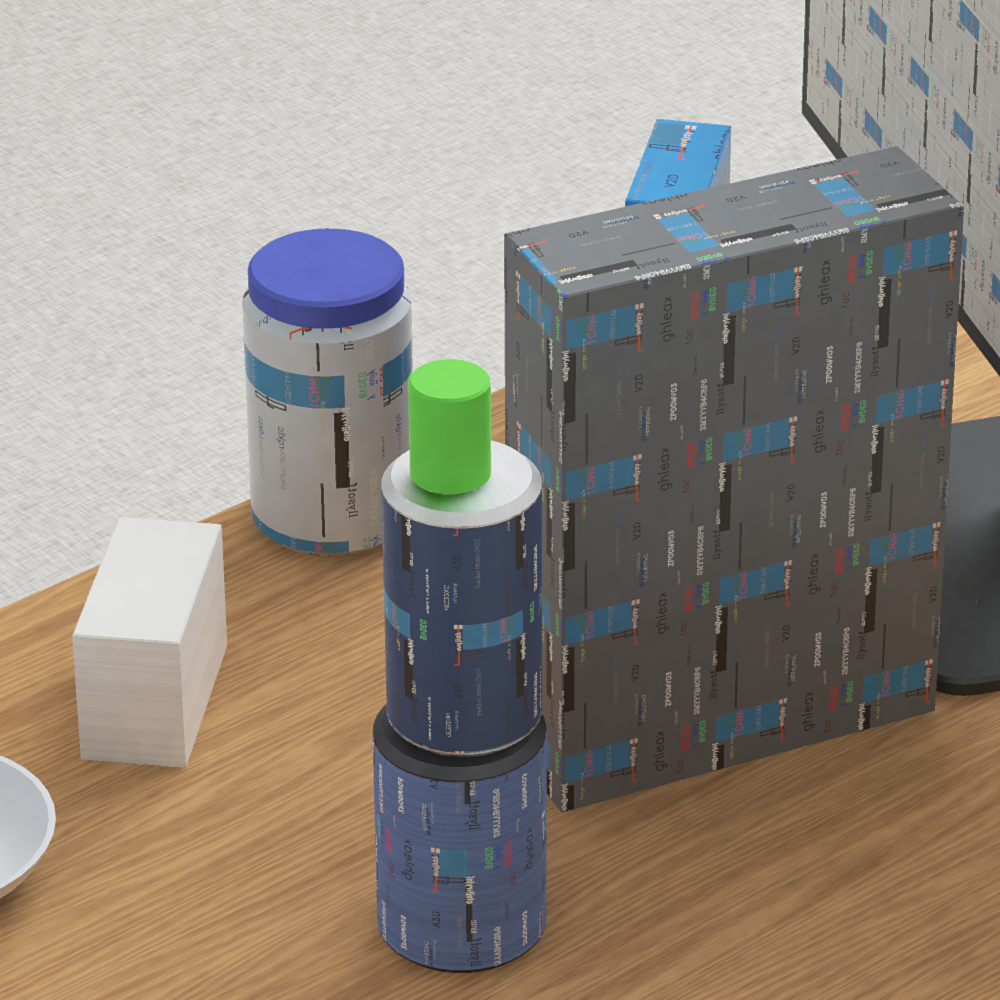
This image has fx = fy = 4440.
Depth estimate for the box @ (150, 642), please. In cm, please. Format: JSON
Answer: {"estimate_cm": 201}
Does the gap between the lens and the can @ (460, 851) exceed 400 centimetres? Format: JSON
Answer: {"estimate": false}
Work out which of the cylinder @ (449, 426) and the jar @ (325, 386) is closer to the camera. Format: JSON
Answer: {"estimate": "cylinder"}
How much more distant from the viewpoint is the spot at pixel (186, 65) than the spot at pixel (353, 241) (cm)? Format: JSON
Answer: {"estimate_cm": 192}
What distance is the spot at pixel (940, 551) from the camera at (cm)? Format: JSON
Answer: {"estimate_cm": 203}
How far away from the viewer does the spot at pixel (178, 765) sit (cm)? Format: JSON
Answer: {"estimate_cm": 204}
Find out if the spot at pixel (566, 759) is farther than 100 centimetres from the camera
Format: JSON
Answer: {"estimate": true}
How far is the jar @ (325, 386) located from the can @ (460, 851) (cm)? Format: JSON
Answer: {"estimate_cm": 33}
